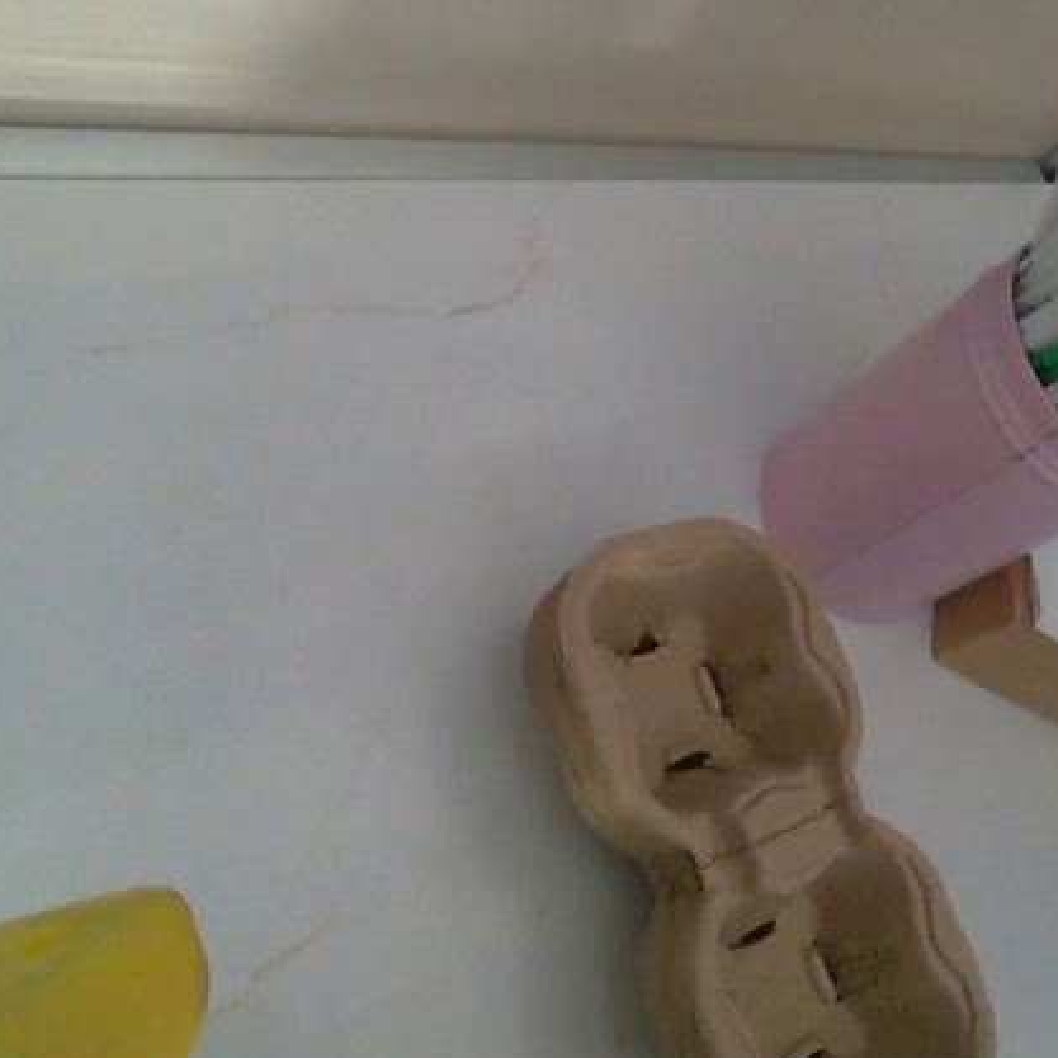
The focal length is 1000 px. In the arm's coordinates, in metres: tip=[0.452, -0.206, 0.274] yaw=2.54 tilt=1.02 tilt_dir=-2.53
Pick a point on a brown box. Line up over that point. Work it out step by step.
Brown box: at (988, 640)
Going straight down, the gripper lands at: (266, 1031)
Error right in the picture ≈ 0.280 m
Error up in the picture ≈ 0.165 m
Picture right, in the arm's axes = (cos(yaw), sin(yaw)) = (cos(2.54), sin(2.54)) = (-0.824, 0.566)
Picture up, in the arm's axes = (-sin(yaw), cos(yaw)) = (-0.566, -0.824)
Move = error right * picture right + error up * picture up = 0.280 * (-0.824, 0.566) + 0.165 * (-0.566, -0.824) = (-0.324, 0.023) m
New position = tip + move = (0.452, -0.206) + (-0.324, 0.023) = (0.128, -0.183) m
Distance to move = sqrt((-0.324)^2 + 0.023^2) = 0.325 m
Lined up before the move (within 0.02 m)? 0.325 >= 0.02, so no
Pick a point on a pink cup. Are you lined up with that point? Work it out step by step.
Pink cup: at (942, 465)
Going straight down, the gripper lands at: (266, 1031)
Error right in the picture ≈ 0.191 m
Error up in the picture ≈ 0.192 m
Picture right, in the arm's axes = (cos(yaw), sin(yaw)) = (cos(2.54), sin(2.54)) = (-0.824, 0.566)
Picture up, in the arm's axes = (-sin(yaw), cos(yaw)) = (-0.566, -0.824)
Move = error right * picture right + error up * picture up = 0.191 * (-0.824, 0.566) + 0.192 * (-0.566, -0.824) = (-0.266, -0.050) m
New position = tip + move = (0.452, -0.206) + (-0.266, -0.050) = (0.186, -0.256) m
Distance to move = sqrt((-0.266)^2 + (-0.050)^2) = 0.271 m
Lined up (within 0.02 m)? 0.271 >= 0.02, so no
